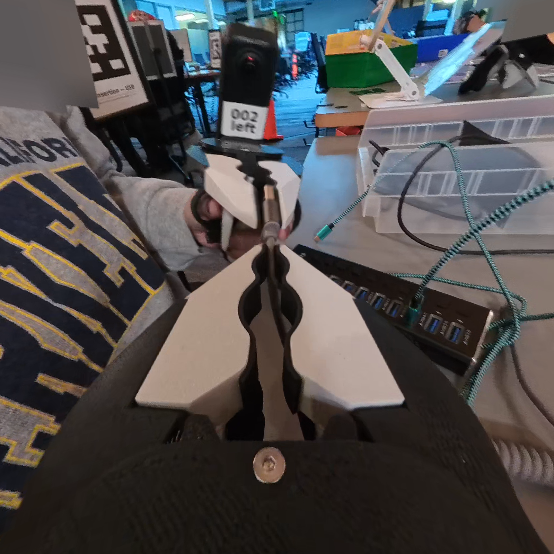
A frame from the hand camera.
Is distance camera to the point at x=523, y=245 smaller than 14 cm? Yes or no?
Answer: No
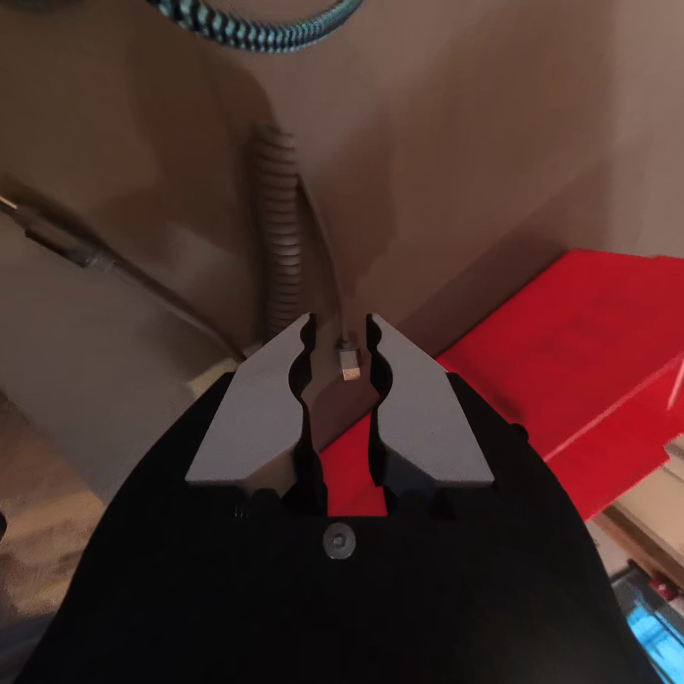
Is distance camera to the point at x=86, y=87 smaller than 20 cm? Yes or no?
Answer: Yes
